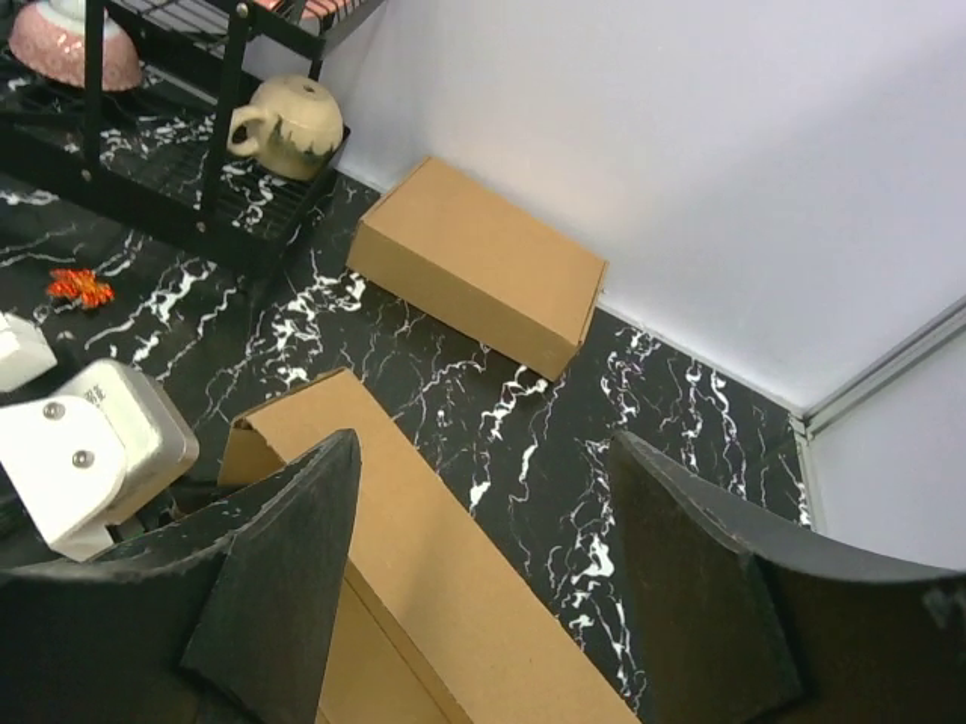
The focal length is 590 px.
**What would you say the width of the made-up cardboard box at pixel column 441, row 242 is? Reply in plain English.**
The made-up cardboard box at pixel column 441, row 242 measures 10.2 in across.

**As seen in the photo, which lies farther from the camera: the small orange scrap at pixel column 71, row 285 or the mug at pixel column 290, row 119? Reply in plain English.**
In this photo, of the small orange scrap at pixel column 71, row 285 and the mug at pixel column 290, row 119, the more distant one is the mug.

